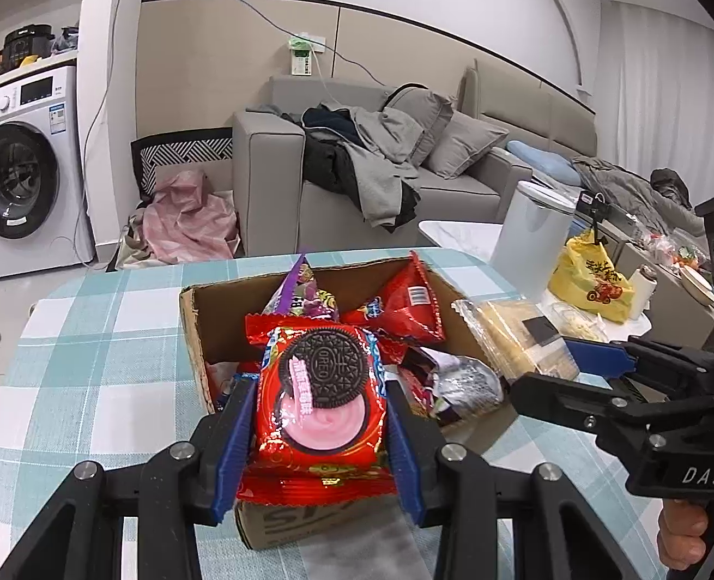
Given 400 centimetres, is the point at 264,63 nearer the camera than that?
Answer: yes
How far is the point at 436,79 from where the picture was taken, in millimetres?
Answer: 2222 millimetres
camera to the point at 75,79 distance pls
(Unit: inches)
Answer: 35.6 inches
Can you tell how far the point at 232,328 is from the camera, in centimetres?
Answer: 29.7 centimetres
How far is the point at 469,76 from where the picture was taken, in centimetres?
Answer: 225.4 centimetres
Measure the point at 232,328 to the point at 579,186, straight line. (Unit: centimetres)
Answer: 309.4 centimetres
